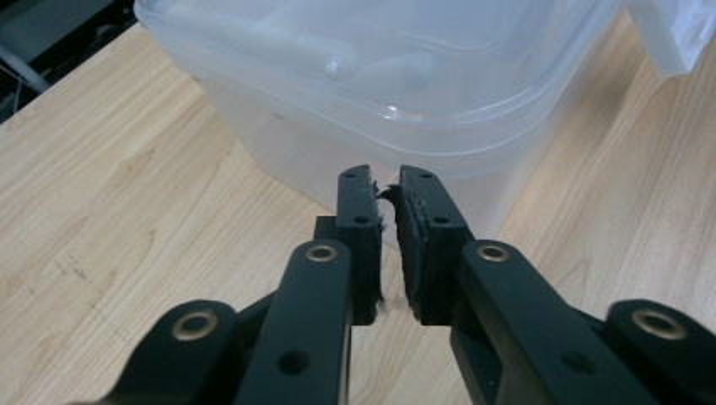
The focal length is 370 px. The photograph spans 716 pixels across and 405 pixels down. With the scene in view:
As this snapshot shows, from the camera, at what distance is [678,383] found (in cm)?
4.8

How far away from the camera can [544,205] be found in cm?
19.8

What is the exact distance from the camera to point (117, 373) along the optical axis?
0.623ft

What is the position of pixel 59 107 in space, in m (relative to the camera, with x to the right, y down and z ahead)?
(-0.275, -0.088, 0.336)

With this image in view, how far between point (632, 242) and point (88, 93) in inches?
17.16

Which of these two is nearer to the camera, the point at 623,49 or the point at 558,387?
the point at 558,387

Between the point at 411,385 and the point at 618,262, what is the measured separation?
116mm

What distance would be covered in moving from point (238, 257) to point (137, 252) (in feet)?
0.234

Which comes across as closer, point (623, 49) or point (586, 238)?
point (586, 238)

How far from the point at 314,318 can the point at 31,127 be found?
40.2 centimetres

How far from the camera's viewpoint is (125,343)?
19.8cm

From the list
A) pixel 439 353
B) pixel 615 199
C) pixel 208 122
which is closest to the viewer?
pixel 439 353

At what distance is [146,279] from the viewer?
217 millimetres

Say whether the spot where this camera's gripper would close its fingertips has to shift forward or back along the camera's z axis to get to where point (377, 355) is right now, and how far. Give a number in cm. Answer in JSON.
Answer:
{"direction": "forward", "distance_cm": 5.9}

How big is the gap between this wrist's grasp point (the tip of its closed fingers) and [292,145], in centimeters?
9.7

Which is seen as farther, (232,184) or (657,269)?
(232,184)

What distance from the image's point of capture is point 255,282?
20.2cm

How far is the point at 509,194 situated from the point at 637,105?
108 millimetres

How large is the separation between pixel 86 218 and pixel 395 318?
0.738 ft

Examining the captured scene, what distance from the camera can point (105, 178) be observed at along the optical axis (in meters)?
0.272

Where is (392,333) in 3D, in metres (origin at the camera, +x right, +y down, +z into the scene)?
(0.017, 0.063, 0.175)

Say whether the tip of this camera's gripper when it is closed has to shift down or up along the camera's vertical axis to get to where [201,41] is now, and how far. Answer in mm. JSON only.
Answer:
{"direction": "up", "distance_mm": 81}

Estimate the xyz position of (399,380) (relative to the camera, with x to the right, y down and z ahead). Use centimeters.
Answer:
(2.0, 8.1, 16.5)

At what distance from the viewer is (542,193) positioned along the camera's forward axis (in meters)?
0.201

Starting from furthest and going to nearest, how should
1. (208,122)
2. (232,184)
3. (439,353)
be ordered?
1. (208,122)
2. (232,184)
3. (439,353)

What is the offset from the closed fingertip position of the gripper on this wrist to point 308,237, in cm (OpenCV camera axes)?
(-3.9, 1.4, 10.0)

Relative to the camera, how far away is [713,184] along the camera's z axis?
0.617 feet
